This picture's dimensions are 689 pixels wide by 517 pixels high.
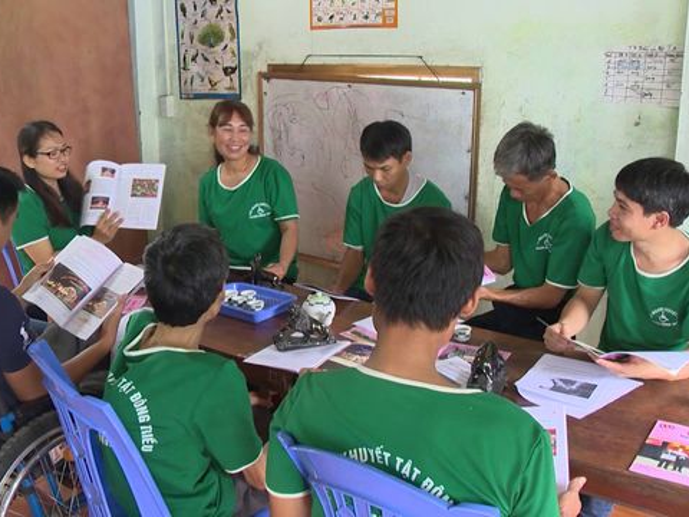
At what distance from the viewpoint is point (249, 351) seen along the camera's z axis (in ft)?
6.56

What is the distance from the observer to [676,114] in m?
2.68

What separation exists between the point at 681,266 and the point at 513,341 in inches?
18.1

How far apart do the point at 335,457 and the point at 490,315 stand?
1777 millimetres

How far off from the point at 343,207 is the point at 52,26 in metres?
1.63

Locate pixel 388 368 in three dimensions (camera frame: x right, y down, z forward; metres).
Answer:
(0.07, 0.17, 1.17)

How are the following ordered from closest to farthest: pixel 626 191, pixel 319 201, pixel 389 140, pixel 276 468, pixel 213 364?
1. pixel 276 468
2. pixel 213 364
3. pixel 626 191
4. pixel 389 140
5. pixel 319 201

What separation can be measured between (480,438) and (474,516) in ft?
0.34

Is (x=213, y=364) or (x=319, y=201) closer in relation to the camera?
(x=213, y=364)

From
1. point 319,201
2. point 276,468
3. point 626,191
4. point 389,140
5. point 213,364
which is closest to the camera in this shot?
point 276,468

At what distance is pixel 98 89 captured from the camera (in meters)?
3.80

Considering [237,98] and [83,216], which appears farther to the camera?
[237,98]

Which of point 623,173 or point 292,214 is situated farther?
point 292,214

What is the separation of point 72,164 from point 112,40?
69 cm

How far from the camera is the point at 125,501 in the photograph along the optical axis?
5.35 ft

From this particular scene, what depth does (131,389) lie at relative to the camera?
146cm

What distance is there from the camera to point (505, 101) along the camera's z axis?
9.91 ft

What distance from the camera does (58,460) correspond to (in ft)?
6.52

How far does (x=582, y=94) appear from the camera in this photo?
2.85 metres

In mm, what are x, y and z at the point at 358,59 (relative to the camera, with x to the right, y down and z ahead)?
(60, -894, 3379)

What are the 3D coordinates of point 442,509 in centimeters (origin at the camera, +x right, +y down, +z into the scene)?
(14, 35, 105)

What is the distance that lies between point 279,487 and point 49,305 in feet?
3.56

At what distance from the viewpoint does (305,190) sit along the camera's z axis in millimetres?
3721
